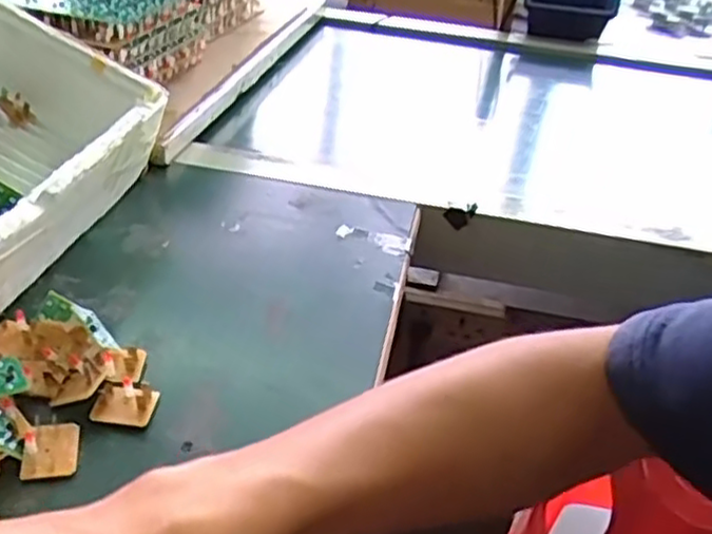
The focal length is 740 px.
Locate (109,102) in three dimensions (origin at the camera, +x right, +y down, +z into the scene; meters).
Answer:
(-0.178, -0.118, 0.527)

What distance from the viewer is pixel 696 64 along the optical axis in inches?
38.82

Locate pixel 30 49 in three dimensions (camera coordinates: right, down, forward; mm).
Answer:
(-234, -157, 523)

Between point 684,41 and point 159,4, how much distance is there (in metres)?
0.781

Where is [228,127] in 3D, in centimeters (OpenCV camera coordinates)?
(-12.2, -13.4, 70.2)

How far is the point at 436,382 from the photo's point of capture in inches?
12.58

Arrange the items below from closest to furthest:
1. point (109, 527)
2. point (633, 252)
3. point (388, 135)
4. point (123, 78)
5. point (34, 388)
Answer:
point (109, 527) < point (34, 388) < point (123, 78) < point (633, 252) < point (388, 135)

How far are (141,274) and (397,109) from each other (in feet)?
2.349

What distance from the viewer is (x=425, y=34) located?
3.091 ft

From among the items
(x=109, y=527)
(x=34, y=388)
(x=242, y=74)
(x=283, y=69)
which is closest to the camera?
(x=109, y=527)

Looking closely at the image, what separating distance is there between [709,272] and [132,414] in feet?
1.421

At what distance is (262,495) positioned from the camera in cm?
26.3

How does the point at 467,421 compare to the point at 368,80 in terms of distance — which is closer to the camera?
the point at 467,421

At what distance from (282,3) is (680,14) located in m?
0.665

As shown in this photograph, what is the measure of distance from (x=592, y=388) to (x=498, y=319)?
521 millimetres

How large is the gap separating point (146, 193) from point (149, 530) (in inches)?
14.38

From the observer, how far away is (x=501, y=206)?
4.279ft

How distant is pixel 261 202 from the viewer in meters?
0.551

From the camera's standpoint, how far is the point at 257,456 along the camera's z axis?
288 millimetres

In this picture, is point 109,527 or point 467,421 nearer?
point 109,527

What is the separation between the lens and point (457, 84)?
1.023 meters

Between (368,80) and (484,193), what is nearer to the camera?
(368,80)

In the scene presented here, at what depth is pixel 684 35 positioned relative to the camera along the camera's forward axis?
42.60 inches
